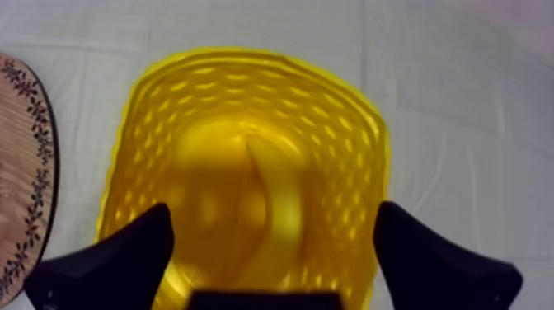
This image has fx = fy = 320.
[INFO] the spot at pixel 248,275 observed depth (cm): 26.7
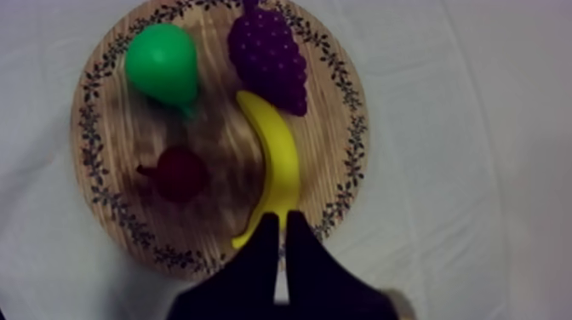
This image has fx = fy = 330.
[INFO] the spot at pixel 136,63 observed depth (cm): 24.0
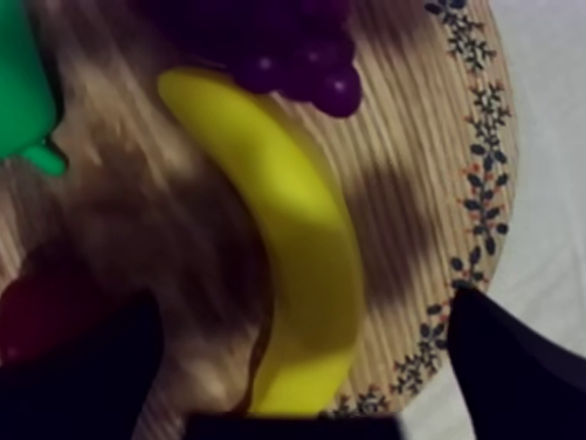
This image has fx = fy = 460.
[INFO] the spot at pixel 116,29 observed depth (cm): 14.6
